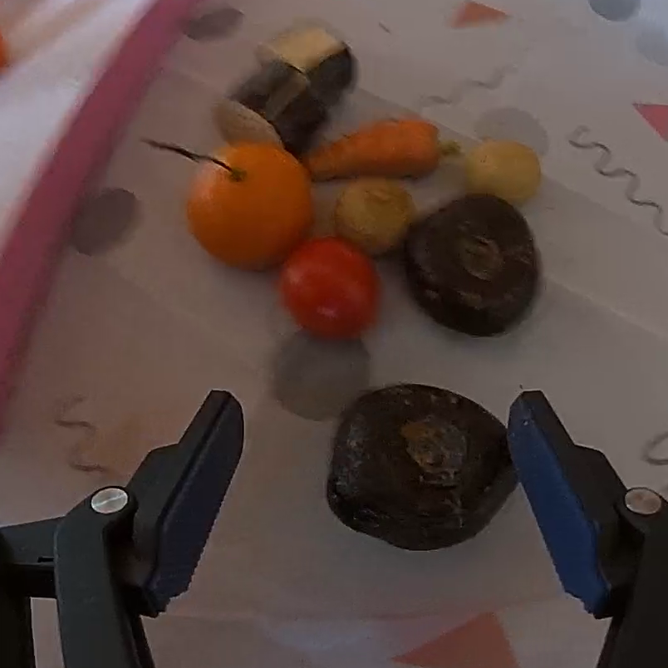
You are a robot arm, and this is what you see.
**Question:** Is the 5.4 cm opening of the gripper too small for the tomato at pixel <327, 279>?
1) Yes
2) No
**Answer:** 2) No

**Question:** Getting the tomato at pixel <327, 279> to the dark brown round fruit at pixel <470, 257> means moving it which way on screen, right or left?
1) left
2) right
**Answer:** 2) right

